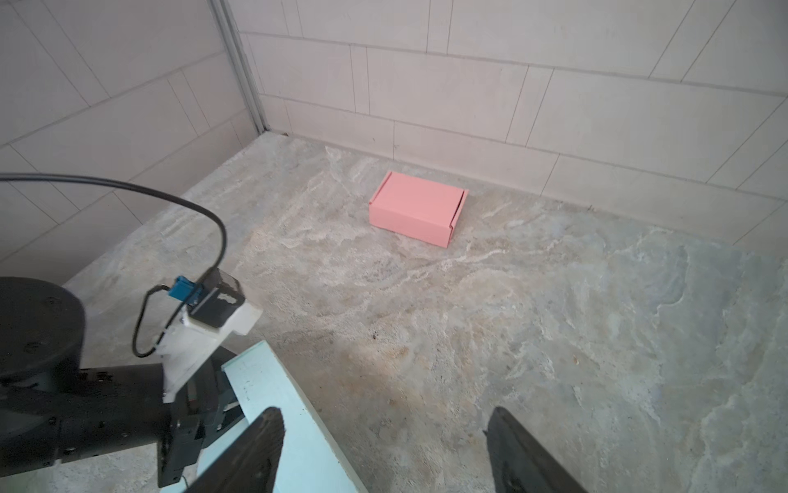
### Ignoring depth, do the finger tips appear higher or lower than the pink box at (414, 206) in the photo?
lower

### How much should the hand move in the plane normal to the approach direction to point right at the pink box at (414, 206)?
0.066 metres right, 0.045 metres down

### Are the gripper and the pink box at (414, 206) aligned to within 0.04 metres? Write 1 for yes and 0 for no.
0

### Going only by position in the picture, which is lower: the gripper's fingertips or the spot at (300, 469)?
the spot at (300, 469)

